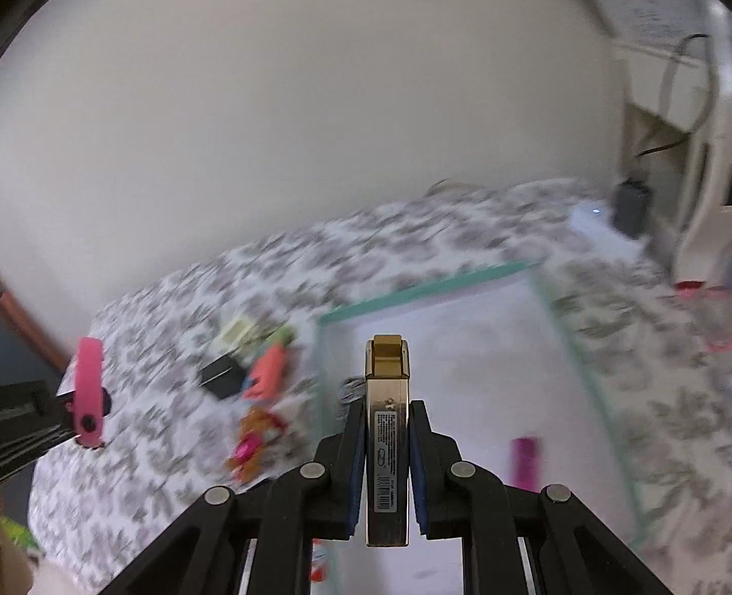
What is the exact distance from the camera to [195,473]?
27.1 cm

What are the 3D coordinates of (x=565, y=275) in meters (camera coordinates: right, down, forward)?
(0.233, -0.031, 0.314)

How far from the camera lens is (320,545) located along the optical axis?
0.196 metres

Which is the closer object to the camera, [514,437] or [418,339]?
[514,437]

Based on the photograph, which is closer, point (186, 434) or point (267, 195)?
point (186, 434)

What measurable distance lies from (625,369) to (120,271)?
1.030 meters

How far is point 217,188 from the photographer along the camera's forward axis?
0.525 metres

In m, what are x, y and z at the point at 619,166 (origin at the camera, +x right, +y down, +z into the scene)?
(0.477, -0.270, 0.415)

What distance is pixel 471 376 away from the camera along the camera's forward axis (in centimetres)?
26.6

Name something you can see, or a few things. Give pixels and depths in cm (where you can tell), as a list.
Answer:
- gold lighter (388, 448): 10.0 cm
- green-rimmed tray (428, 280)

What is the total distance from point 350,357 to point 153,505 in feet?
1.018

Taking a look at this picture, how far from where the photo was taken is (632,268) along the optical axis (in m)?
0.289

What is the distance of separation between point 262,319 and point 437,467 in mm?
370

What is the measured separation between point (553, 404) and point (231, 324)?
374 mm

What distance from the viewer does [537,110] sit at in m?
0.398

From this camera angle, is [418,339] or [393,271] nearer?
[418,339]

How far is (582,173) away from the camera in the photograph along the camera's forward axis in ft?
1.507

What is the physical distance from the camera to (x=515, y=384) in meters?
0.246
